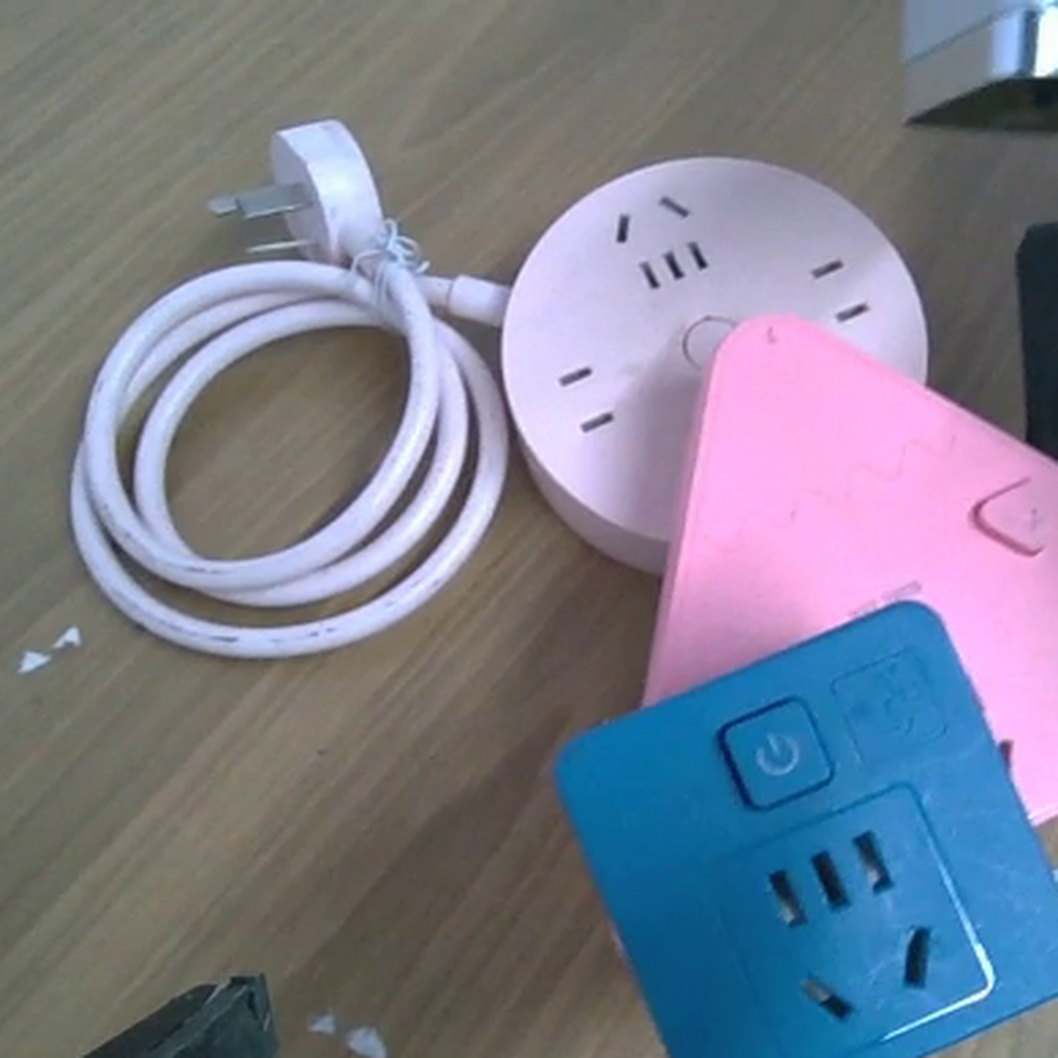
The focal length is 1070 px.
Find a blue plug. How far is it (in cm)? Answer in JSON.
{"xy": [833, 896], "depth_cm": 14.5}
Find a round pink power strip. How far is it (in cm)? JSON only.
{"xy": [686, 246], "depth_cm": 25.5}
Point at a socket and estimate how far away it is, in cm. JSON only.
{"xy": [844, 490], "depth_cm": 21.1}
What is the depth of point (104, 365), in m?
0.271
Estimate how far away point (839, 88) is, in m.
0.339
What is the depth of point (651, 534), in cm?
24.0
